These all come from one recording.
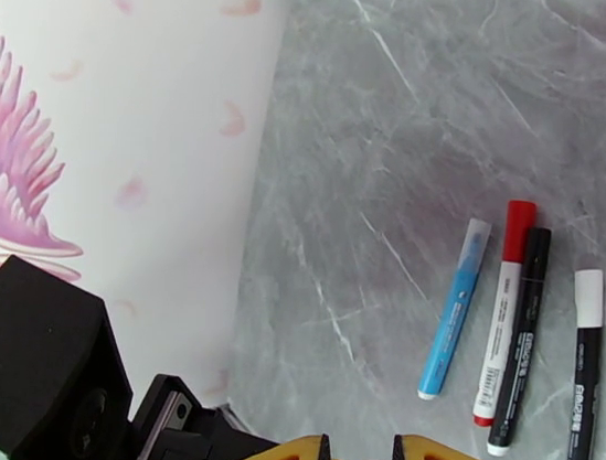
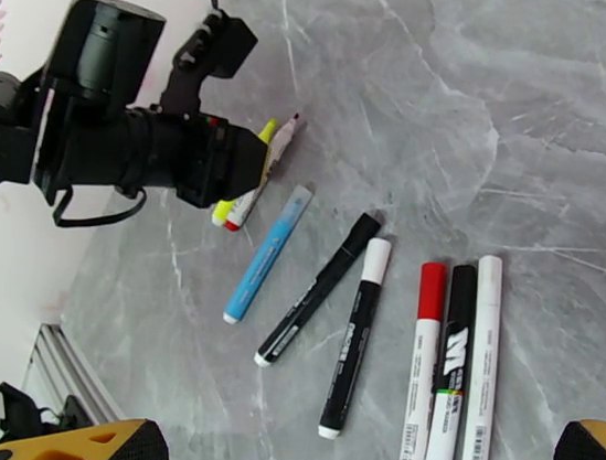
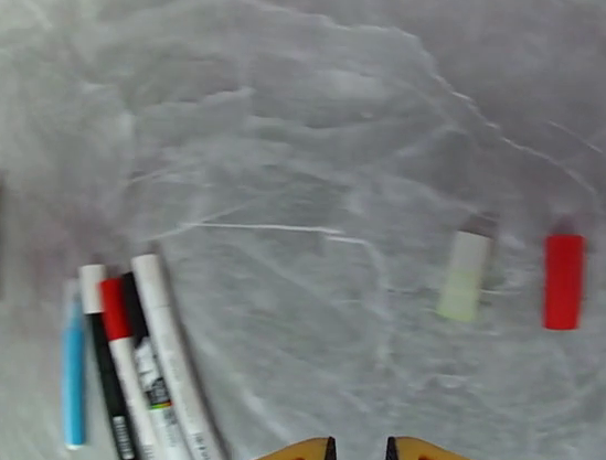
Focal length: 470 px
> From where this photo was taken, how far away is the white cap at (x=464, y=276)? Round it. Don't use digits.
Nineteen centimetres
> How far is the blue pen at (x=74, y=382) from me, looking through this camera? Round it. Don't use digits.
Twenty-nine centimetres
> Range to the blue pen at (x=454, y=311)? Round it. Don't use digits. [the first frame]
Thirty centimetres
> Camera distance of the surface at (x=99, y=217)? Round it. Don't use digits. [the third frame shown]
Thirty centimetres
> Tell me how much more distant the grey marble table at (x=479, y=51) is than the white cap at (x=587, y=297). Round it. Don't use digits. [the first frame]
Eleven centimetres
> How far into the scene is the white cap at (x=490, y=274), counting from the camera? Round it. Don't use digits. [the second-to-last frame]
Twenty-seven centimetres
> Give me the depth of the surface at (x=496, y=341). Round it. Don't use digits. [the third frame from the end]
Twenty-six centimetres
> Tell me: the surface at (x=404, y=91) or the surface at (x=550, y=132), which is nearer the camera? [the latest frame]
The surface at (x=550, y=132)
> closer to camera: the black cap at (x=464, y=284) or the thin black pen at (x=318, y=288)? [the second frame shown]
The black cap
